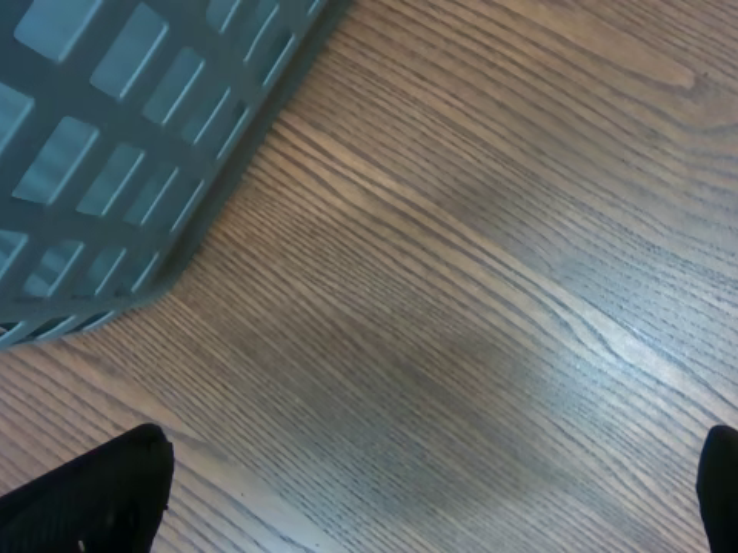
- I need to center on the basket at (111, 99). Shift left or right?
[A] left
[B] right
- A
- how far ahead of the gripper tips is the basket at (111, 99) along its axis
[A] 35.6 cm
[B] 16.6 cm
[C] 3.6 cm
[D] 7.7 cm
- D
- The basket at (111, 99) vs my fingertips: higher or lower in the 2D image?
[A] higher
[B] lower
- A
